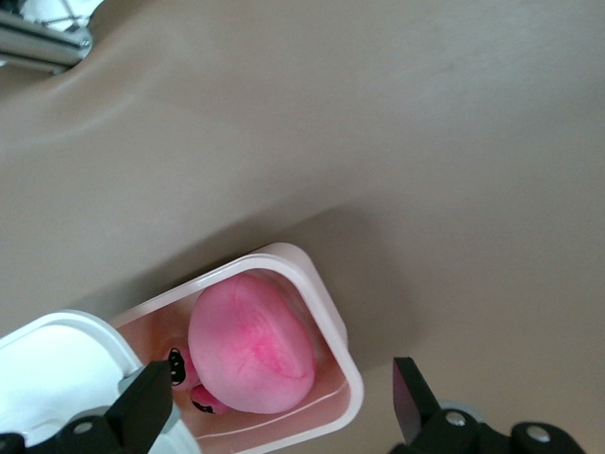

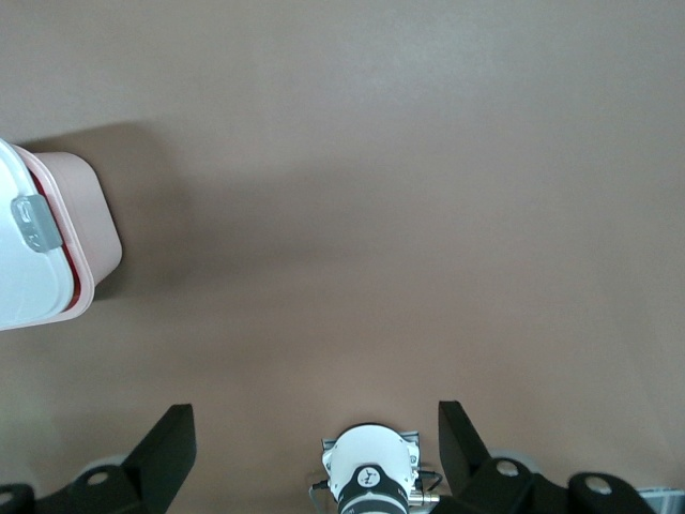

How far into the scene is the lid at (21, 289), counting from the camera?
51.1 cm from the camera.

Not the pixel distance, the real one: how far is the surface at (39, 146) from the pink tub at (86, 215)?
16.5 cm

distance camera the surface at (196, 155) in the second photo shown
I'd say 62.1 cm.

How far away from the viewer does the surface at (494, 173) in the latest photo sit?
62.0 cm or so.

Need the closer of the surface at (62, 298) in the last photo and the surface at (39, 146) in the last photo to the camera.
The surface at (62, 298) in the last photo, it seems.

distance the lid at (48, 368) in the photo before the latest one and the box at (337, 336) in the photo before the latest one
Approximately 26.2 cm.

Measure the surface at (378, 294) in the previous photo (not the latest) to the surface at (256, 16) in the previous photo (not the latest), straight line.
About 40.3 cm.

